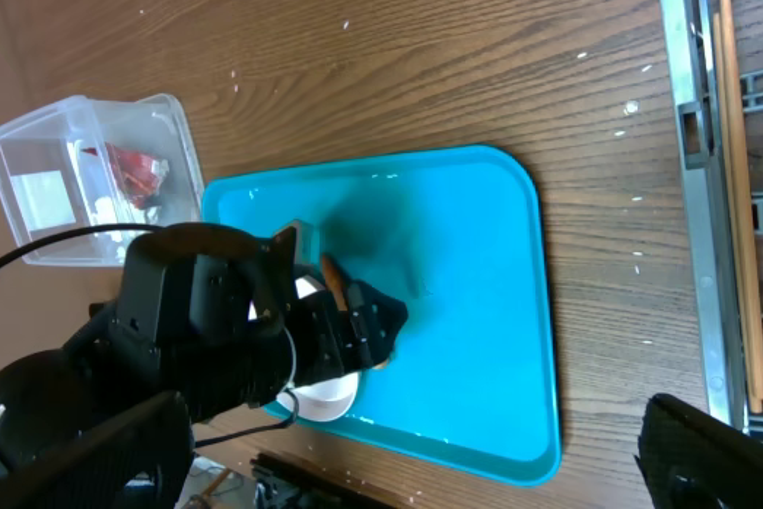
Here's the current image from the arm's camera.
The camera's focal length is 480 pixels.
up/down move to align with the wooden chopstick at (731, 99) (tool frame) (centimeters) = 4 up
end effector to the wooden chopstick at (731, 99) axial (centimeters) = 19
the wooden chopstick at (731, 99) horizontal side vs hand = right
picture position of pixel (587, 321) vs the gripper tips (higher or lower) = higher
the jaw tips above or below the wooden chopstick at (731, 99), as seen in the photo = below
